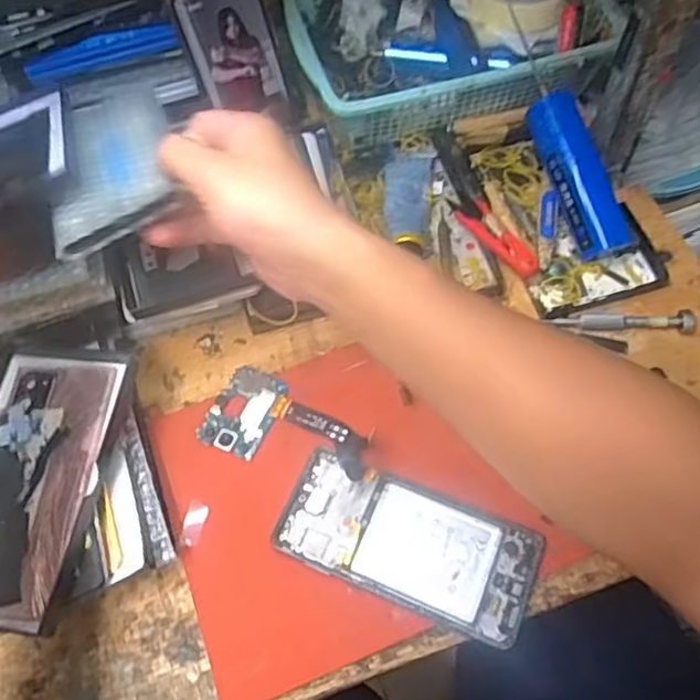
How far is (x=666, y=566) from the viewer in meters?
0.32

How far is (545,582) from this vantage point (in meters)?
0.42

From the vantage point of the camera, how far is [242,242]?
357mm

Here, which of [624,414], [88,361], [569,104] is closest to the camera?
[624,414]

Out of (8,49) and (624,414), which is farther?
(8,49)

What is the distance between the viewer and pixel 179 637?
418mm

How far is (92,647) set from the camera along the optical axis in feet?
1.37

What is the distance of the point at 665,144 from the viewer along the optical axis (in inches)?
27.40

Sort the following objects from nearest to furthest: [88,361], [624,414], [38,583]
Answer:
[624,414]
[38,583]
[88,361]

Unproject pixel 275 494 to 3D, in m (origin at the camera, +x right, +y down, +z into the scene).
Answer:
(-0.050, 0.097, 0.451)

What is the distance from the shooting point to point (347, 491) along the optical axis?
1.470 feet

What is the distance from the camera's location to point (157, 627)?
422mm

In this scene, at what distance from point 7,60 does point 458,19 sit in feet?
1.19

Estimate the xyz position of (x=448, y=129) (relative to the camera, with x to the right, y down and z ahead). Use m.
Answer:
(0.086, -0.192, 0.585)

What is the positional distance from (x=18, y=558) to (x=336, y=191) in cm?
34.8

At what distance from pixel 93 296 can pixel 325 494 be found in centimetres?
20.7

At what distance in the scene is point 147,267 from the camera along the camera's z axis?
484 millimetres

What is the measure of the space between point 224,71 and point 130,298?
0.695ft

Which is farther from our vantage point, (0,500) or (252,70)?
(252,70)

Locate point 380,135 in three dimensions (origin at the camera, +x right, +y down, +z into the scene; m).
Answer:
(0.026, -0.184, 0.574)

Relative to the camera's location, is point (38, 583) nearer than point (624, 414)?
No

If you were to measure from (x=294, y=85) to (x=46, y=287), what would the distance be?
0.999 ft

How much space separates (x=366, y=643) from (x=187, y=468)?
0.17 m
